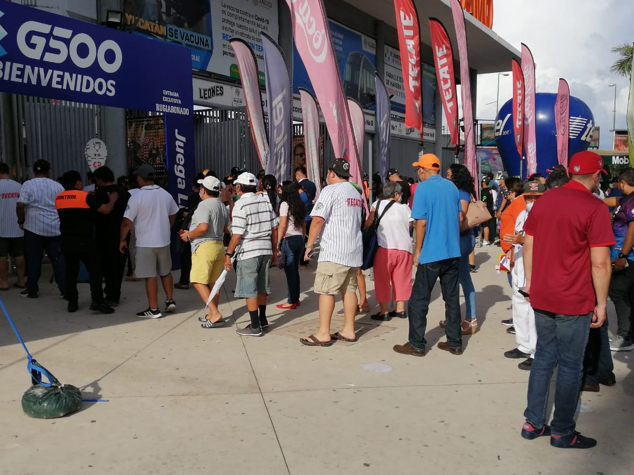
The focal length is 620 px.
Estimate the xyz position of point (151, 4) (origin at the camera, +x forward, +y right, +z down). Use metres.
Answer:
(14.16, -3.78, -5.32)

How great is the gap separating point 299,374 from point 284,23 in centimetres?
1578

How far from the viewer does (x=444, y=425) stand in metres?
4.29

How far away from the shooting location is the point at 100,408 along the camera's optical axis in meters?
4.48

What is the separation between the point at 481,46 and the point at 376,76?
51.7ft

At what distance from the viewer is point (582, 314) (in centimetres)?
392

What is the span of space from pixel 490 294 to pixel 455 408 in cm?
533

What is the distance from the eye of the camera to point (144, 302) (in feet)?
27.8

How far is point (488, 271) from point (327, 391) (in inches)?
313

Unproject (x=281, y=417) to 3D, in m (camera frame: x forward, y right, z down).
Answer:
(4.38, -0.25, 1.27)

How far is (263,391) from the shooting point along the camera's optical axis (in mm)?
4927

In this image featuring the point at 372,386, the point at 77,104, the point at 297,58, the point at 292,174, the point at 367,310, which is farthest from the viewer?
the point at 297,58

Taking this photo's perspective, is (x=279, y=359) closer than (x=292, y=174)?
Yes

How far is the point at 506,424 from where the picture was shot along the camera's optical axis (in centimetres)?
436

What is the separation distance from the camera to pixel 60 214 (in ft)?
25.0

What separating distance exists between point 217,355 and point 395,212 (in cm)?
273

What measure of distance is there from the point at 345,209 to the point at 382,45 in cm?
2113

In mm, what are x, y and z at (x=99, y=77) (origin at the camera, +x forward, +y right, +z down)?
(9106, -3209, -2365)

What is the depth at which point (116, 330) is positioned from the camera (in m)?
6.85

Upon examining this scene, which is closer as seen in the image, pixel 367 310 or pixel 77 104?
pixel 367 310

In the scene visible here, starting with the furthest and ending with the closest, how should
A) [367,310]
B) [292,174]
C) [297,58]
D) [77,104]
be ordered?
[297,58], [292,174], [77,104], [367,310]

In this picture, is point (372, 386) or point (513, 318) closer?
point (372, 386)

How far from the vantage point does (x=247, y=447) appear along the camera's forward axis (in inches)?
152
